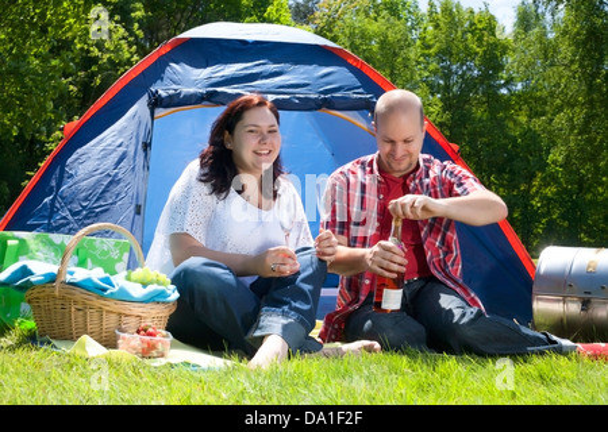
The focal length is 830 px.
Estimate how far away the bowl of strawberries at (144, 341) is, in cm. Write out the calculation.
Edge pixels: (116, 339), (171, 341)
Real size ~ 17.7 cm
Size in the image = sqrt((171 - 116)**2 + (341 - 339)**2) = 55 px
Distance from the camera = focal length * real size / size in the image = 830 * 17.7 / 55 = 267.1 cm
